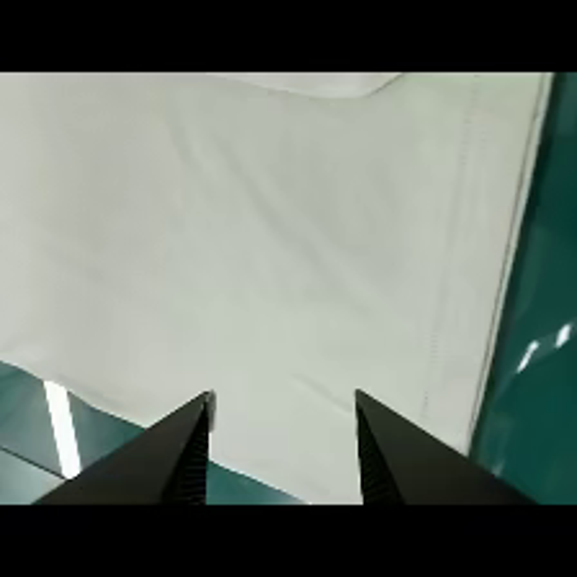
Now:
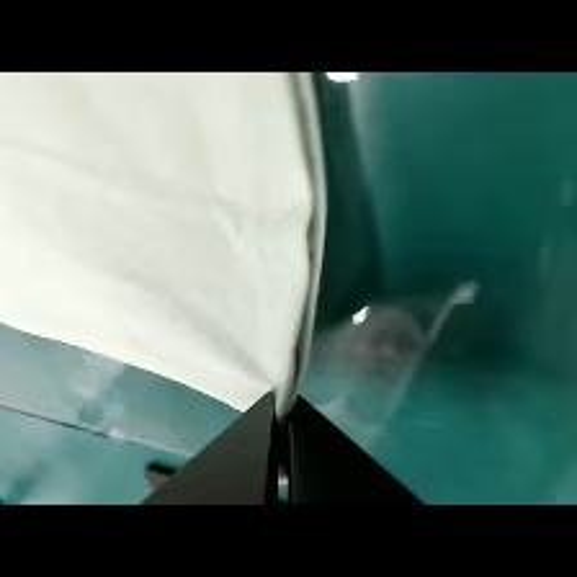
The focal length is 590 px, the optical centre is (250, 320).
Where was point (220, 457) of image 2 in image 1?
on the gripper
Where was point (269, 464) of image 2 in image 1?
on the gripper
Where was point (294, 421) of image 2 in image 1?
on the gripper
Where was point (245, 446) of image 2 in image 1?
on the gripper
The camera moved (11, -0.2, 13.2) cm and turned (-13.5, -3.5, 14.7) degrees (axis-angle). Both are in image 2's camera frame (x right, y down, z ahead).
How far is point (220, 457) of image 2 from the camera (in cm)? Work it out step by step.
Match in image 1: it moves with the camera, so can't triangulate
Estimated depth ≈ 12.2 cm
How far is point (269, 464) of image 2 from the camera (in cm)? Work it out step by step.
Match in image 1: it moves with the camera, so can't triangulate
Estimated depth ≈ 13.2 cm
